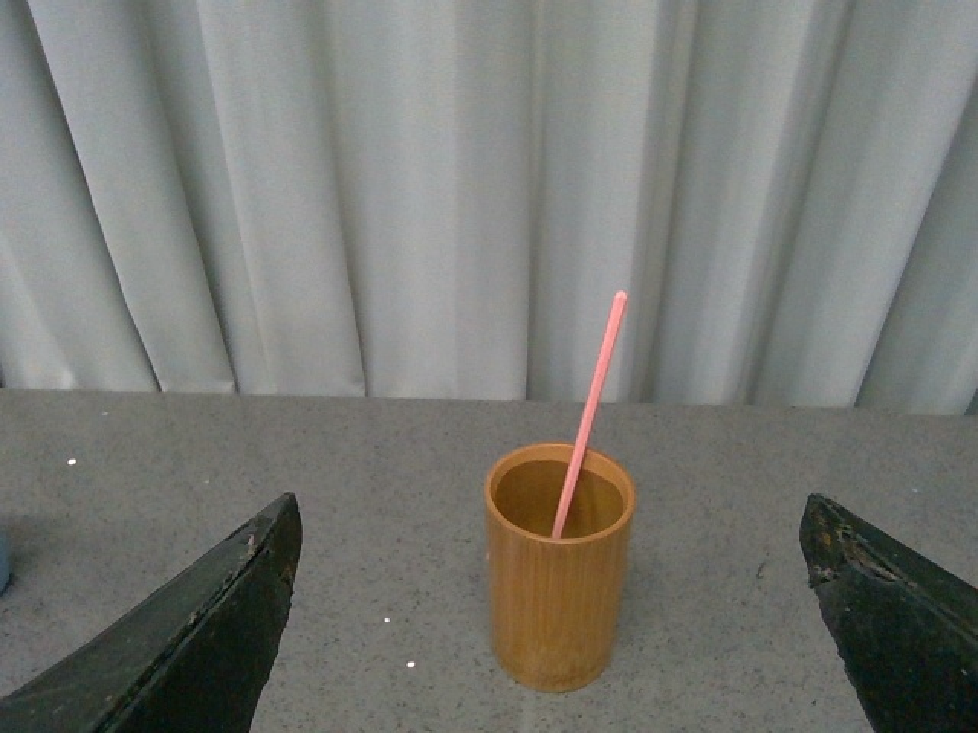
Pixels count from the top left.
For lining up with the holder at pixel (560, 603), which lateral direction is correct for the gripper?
right

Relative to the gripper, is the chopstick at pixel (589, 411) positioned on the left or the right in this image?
right

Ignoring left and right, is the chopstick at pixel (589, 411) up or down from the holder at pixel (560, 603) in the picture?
up

